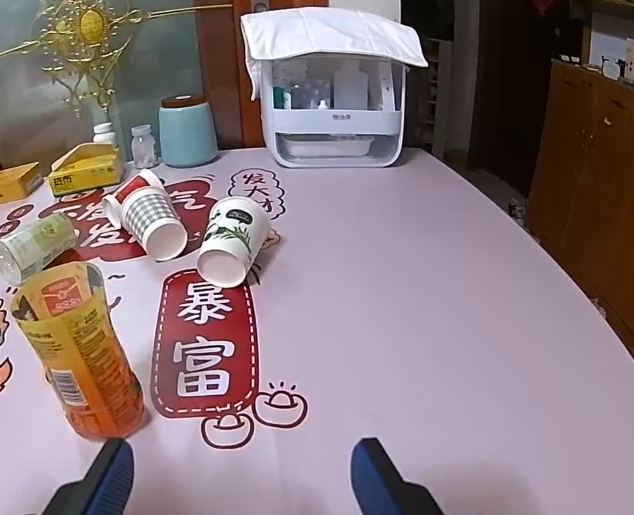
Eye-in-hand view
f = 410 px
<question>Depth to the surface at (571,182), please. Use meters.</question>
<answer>1.82 meters.</answer>
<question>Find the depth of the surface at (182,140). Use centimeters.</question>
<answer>74 centimeters.</answer>
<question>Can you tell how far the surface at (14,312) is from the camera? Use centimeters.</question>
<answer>19 centimeters.</answer>
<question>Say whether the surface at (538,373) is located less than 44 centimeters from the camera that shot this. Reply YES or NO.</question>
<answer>YES.</answer>
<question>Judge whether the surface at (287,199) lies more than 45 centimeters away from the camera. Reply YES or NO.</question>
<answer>YES.</answer>
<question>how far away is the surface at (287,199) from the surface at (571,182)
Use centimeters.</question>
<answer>184 centimeters.</answer>
